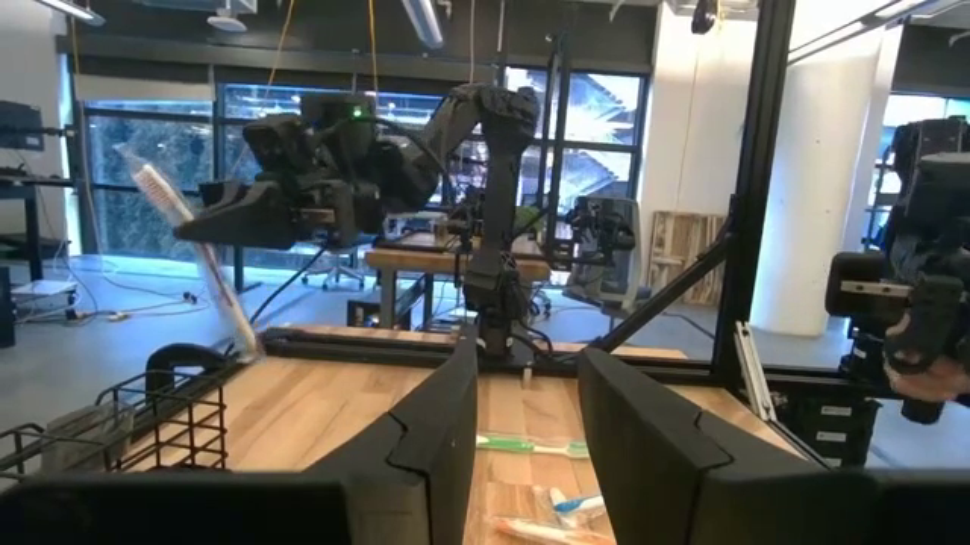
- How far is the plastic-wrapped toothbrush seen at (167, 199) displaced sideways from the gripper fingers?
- Roughly 24.5 cm to the left.
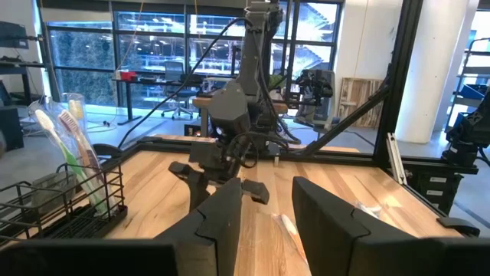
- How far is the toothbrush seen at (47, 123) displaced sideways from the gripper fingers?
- Roughly 28.5 cm to the left.
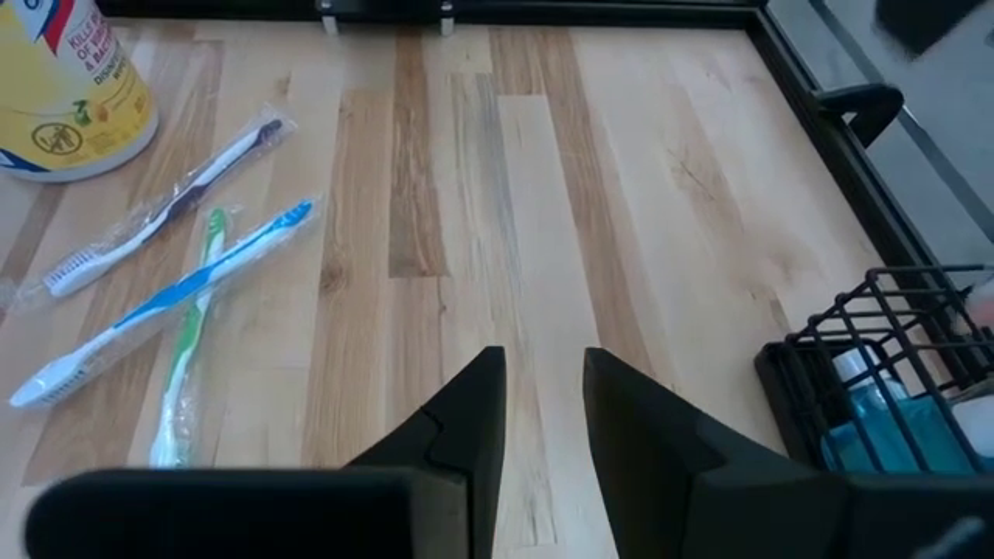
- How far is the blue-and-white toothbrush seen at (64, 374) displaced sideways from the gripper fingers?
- Roughly 23.5 cm to the left.
